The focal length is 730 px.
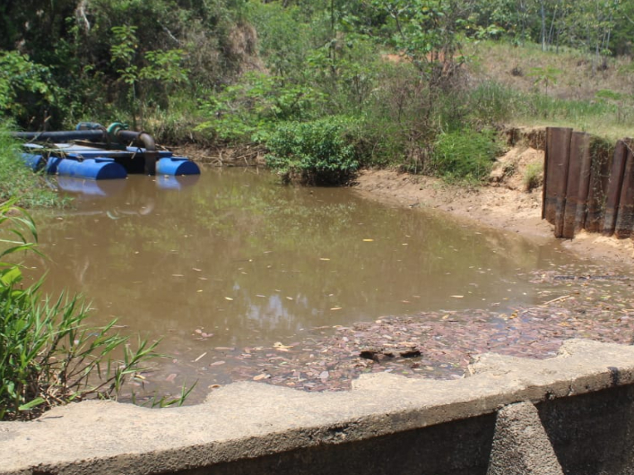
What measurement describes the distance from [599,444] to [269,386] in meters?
1.62

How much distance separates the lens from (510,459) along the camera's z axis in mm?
3109

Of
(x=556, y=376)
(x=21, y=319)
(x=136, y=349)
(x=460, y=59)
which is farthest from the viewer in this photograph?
(x=460, y=59)

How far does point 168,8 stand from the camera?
22.6 metres

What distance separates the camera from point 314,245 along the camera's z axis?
9.97m

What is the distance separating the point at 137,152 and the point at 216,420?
1415cm

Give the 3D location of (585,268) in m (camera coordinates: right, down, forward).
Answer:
(3.27, 0.38, 8.82)

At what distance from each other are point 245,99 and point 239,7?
6856 millimetres

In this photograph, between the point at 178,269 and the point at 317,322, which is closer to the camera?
the point at 317,322

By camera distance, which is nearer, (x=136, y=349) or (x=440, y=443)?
(x=440, y=443)

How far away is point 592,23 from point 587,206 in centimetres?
2236

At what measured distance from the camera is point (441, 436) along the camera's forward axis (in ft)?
10.1

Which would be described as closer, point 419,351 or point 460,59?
point 419,351

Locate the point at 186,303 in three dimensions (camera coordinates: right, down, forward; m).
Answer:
(-1.25, 0.63, 7.10)

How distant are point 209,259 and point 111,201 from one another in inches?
179

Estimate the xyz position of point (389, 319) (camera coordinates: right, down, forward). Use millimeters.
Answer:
(676, 762, 6790)

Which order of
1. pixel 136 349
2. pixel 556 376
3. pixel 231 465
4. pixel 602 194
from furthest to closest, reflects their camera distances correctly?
pixel 602 194, pixel 136 349, pixel 556 376, pixel 231 465

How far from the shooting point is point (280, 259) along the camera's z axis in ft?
29.6

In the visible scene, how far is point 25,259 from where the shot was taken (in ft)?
27.0

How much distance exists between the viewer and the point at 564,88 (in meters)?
21.2

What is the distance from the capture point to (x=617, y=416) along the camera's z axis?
348cm

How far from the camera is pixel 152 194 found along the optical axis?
13670mm

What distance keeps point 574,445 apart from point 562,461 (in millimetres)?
94
